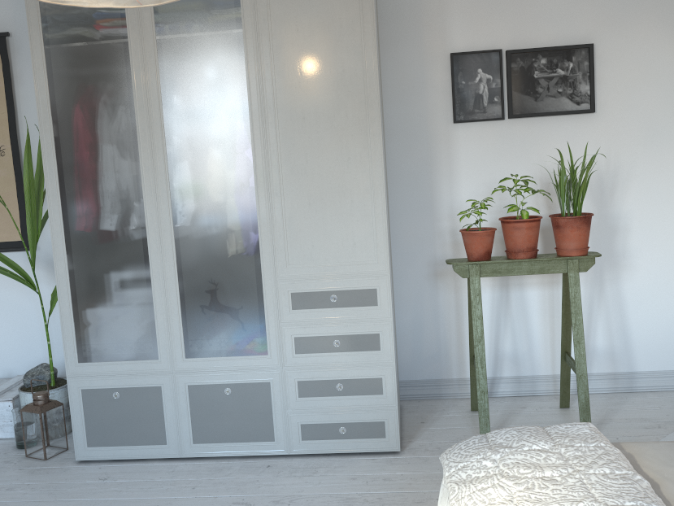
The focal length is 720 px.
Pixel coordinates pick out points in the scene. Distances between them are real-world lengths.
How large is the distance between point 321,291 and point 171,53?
3595mm

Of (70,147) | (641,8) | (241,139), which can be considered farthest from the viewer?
(70,147)

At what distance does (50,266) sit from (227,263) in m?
1.87

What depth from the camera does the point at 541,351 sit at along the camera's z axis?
3.71m

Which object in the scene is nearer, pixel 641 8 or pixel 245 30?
pixel 245 30

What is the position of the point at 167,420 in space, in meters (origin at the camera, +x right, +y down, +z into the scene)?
(-0.74, 0.73, 3.14)

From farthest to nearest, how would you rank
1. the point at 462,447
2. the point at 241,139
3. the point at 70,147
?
1. the point at 70,147
2. the point at 241,139
3. the point at 462,447

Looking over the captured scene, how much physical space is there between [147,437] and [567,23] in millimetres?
2755

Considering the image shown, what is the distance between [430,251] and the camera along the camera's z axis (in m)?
3.69

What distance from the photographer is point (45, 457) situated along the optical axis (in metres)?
3.26

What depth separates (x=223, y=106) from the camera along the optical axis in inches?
218

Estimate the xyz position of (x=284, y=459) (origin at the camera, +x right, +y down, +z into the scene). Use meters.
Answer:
(-0.23, 0.88, 3.10)

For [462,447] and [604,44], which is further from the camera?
[604,44]

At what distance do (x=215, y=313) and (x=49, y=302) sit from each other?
1.63 metres

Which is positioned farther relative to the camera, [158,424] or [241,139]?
[241,139]

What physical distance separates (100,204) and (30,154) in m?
2.39

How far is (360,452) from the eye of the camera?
3116mm

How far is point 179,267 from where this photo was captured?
5.86 m

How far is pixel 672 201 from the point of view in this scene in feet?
11.7

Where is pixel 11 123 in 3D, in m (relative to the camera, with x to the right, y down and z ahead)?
(-1.70, -0.68, 3.76)

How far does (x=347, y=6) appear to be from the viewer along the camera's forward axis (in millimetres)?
2851

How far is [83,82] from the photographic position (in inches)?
238

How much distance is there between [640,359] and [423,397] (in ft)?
3.65
